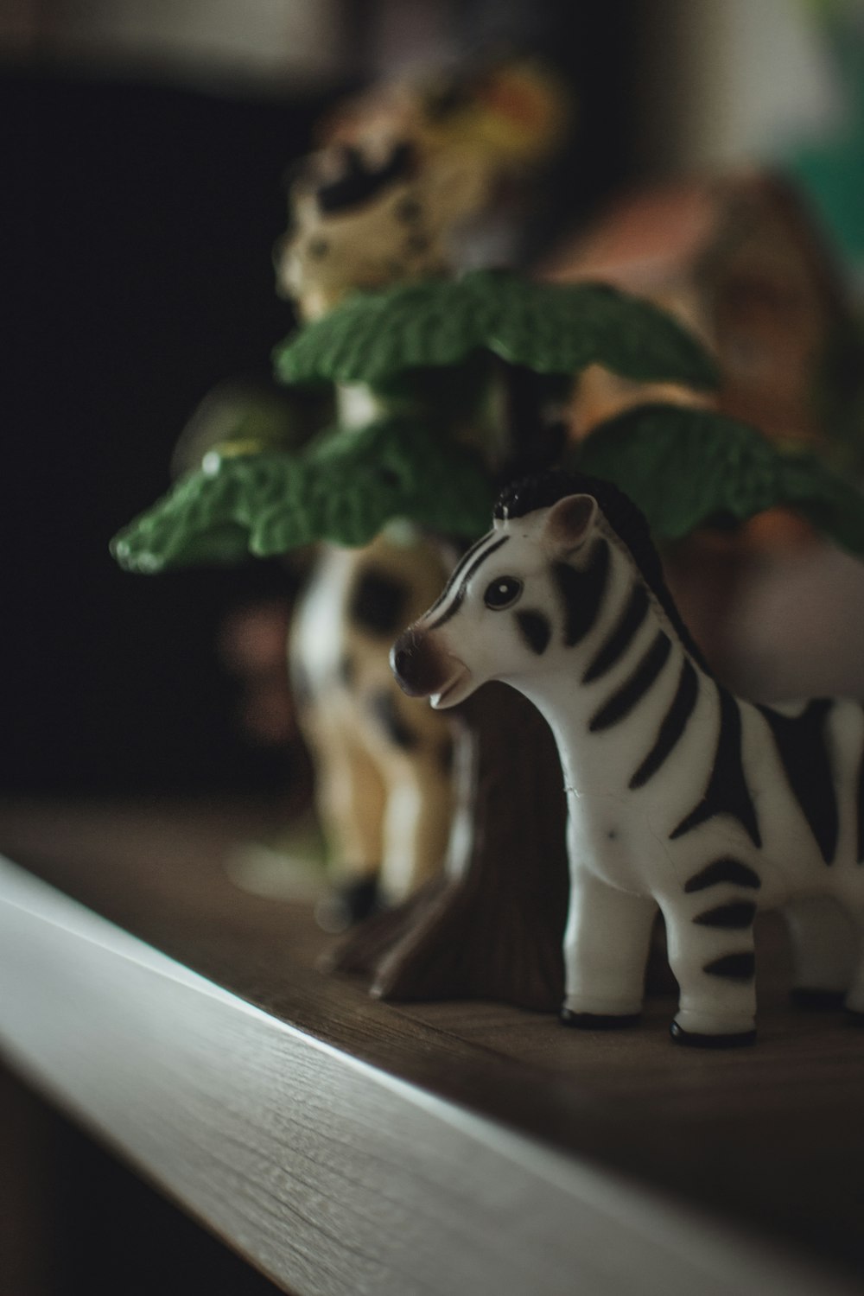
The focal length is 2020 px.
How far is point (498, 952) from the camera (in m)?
0.230
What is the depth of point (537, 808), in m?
0.235
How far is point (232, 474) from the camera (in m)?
0.227
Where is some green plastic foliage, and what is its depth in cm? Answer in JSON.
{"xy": [496, 329], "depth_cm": 21.6}
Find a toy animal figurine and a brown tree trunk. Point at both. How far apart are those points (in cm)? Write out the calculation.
Toy animal figurine: at (371, 726), depth ≈ 27.7 cm
Brown tree trunk: at (487, 880), depth ≈ 23.5 cm
Offset across the image ≈ 2.2 cm
Depth offset = 27.7 − 23.5 = 4.2 cm
Straight-line distance = √(offset across the image² + depth offset²) = √(2.2² + 4.2²) = 4.7 cm
